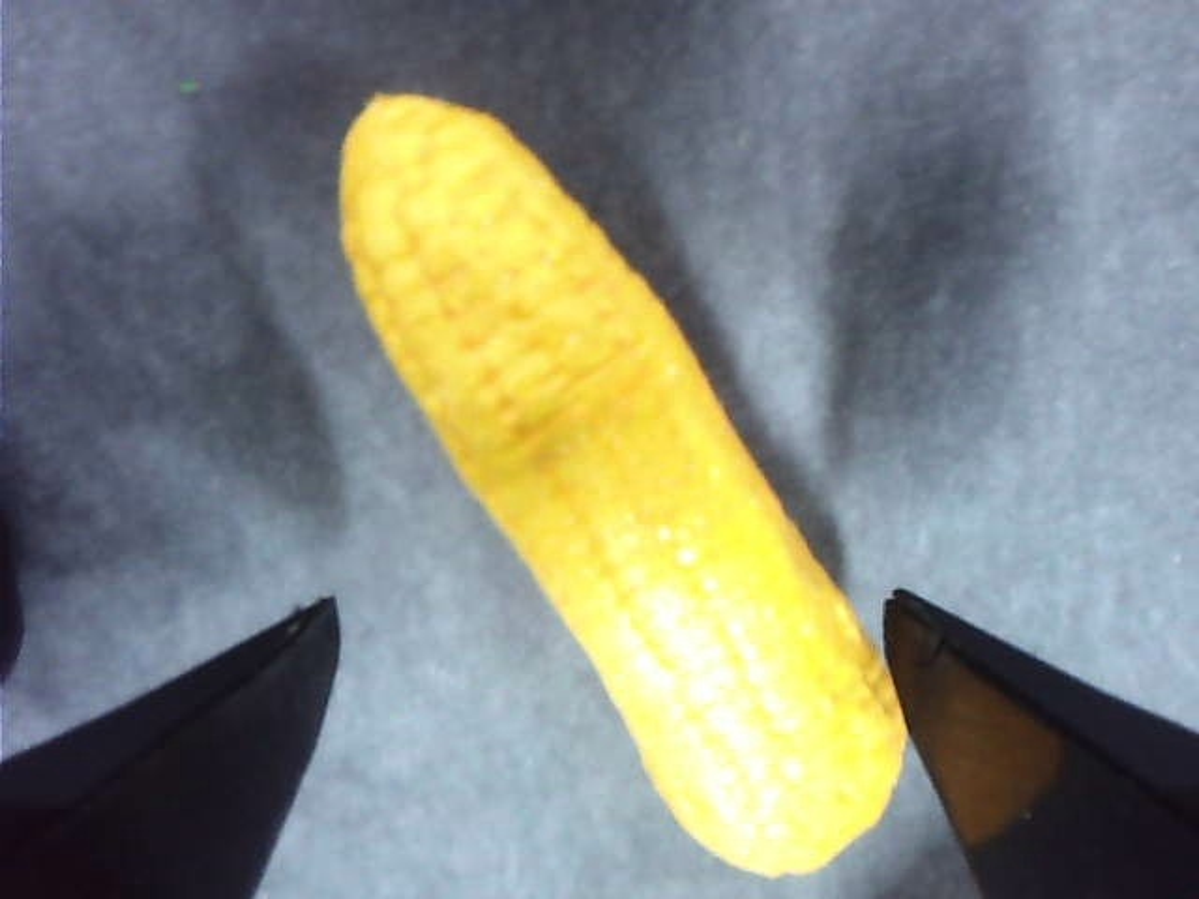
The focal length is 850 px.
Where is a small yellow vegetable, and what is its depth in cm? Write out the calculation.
Pixel: (559, 384)
Endpoints: (380, 98), (844, 846)
Span in pixels = √((844 - 380)² + (846 - 98)²) = 880 px
Real span ≈ 13.3 cm
Distance = focal length × real span / span in pixels = 850 × 13.3 / 880 = 12.8 cm
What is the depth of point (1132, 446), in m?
0.169
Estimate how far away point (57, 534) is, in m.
0.145
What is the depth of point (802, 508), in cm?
16.3
